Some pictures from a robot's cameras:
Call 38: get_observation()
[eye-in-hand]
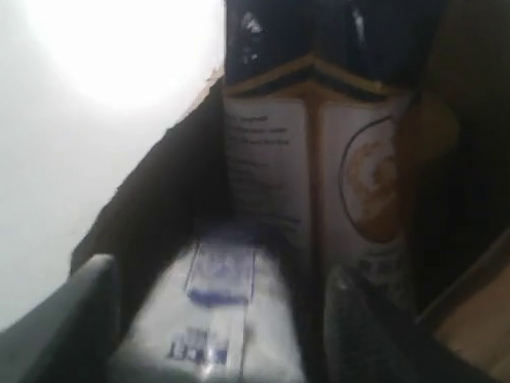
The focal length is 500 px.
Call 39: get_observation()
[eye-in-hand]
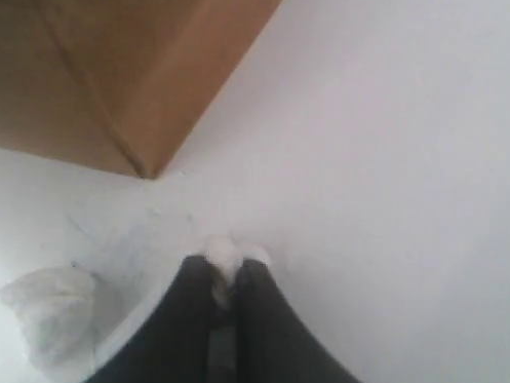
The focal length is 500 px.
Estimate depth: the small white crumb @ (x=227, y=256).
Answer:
around 125 mm
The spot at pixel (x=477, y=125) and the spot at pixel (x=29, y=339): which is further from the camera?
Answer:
the spot at pixel (x=477, y=125)
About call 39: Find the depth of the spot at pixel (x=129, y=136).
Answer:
around 111 mm
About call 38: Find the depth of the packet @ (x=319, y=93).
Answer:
around 163 mm
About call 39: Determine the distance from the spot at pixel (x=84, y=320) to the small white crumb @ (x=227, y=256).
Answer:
around 37 mm
